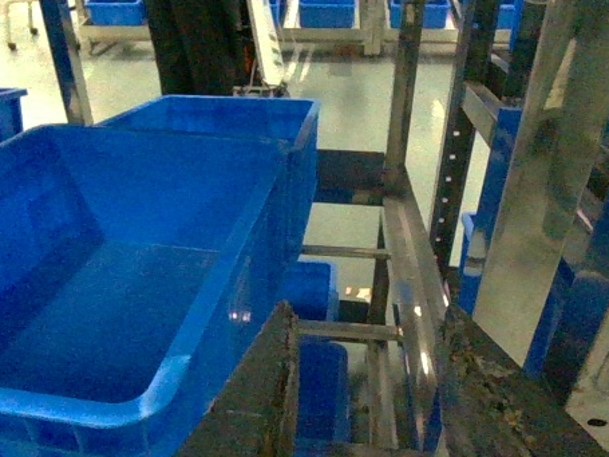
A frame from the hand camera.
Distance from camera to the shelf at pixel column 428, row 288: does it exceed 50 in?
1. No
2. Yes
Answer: 1.
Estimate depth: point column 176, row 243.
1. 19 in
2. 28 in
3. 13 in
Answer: 2.
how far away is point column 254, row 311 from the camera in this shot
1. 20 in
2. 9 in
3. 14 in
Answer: 1.
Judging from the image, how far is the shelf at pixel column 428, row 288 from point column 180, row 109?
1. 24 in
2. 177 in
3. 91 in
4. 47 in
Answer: 1.
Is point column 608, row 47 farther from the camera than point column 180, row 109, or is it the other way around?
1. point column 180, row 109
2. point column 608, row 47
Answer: 1.
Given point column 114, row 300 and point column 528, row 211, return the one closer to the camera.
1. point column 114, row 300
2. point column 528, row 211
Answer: 2.
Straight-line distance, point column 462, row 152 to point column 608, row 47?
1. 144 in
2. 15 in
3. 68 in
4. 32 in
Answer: 4.
